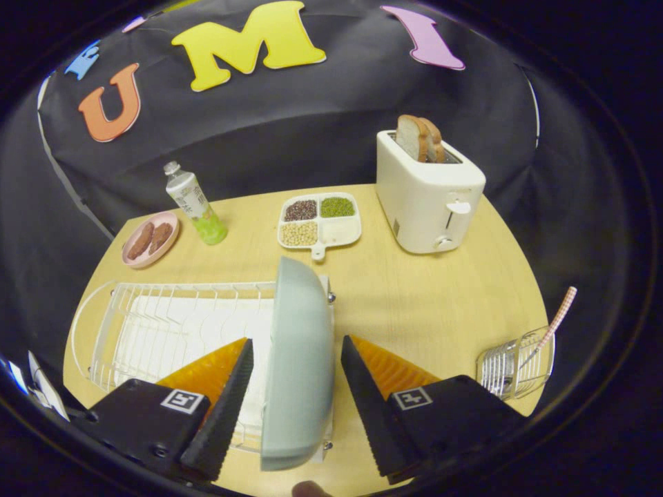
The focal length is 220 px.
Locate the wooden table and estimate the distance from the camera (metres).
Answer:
(437, 296), 0.331 metres

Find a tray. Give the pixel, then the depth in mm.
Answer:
(320, 220), 455 mm

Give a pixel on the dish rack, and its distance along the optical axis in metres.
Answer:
(161, 331), 0.286 metres

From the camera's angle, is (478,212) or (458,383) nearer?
(458,383)

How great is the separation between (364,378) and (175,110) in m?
0.713

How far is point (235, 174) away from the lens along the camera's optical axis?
1.888 ft

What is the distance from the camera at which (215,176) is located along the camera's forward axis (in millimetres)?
570

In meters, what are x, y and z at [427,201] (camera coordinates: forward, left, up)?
(0.293, -0.141, 0.076)

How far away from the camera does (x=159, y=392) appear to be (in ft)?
0.168

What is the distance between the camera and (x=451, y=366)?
243 millimetres

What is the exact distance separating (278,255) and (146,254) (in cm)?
36.1

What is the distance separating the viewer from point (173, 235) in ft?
1.445

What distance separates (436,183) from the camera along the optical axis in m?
0.270

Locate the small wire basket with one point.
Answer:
(513, 370)

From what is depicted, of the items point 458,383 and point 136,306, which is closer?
point 458,383

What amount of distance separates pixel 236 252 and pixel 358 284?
250 mm

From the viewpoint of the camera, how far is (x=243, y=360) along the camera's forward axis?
4.39 inches

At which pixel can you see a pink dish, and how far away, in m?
[150,238], 0.458 m

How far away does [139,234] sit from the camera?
18.20 inches

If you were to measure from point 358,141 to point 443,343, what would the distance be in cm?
55.5

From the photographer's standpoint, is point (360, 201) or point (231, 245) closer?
point (231, 245)

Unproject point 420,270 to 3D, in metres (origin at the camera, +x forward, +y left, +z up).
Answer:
(0.369, -0.159, -0.044)

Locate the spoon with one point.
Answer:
(555, 321)
